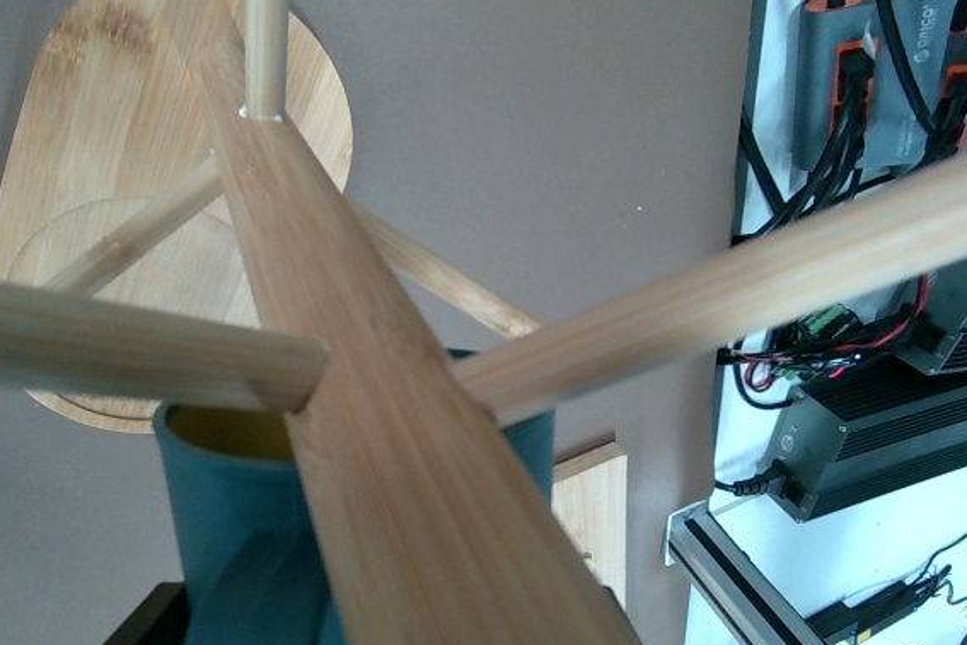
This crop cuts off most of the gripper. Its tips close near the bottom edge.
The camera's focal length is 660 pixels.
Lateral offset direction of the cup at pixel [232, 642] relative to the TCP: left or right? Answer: left
